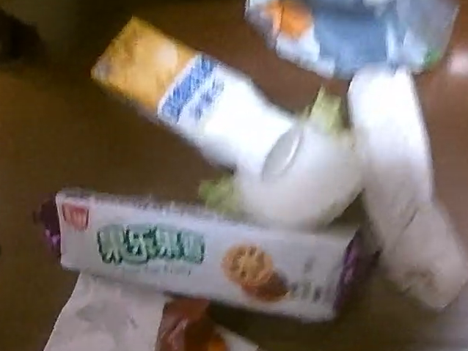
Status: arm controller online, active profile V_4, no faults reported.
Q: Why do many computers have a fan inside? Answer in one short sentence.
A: A fan moves air through the computer to keep its parts from getting too hot.
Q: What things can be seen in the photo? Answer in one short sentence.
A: There is a biscuit package, a yellow and white carton, a rounded white object with pale green bits by it, a long white object, a blue and white package, and a white and reddish-brown item on a brown surface.
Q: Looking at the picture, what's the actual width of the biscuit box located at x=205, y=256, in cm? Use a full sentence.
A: The real-world width of the biscuit box located at x=205, y=256 is close to 4.6 centimeters.
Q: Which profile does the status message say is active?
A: V_4
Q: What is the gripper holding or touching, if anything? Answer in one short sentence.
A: No gripper can be seen in the photo, so nothing is seen being held or touched.
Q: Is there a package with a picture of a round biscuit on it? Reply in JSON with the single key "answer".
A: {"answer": "yes"}
